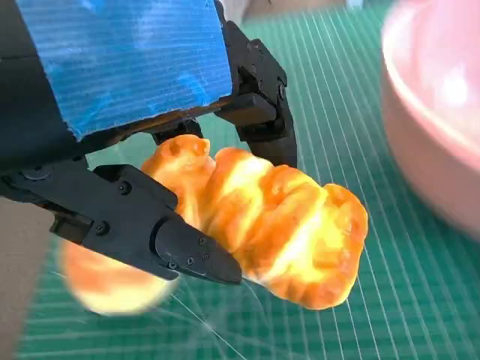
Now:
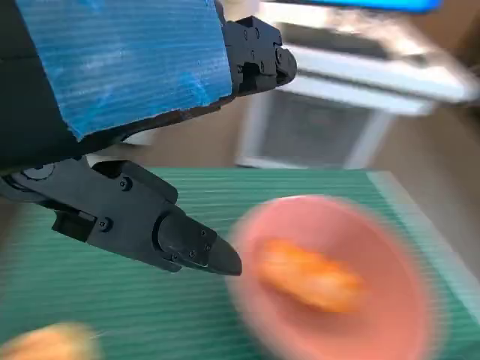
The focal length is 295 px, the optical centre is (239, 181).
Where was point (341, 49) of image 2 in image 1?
out of view
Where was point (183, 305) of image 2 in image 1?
hidden
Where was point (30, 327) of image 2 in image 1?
hidden
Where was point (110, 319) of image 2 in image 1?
hidden
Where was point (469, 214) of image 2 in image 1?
out of view
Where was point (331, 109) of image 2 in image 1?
out of view
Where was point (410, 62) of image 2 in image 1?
out of view
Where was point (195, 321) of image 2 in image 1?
hidden
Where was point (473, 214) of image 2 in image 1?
out of view
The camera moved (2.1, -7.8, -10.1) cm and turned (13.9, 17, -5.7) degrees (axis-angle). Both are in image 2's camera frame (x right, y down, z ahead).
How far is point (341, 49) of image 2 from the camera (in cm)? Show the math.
Match in image 1: out of view, so can't triangulate
Depth ≈ 96.9 cm
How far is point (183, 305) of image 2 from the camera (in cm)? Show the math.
Match in image 1: hidden, so can't triangulate
Depth ≈ 32.4 cm
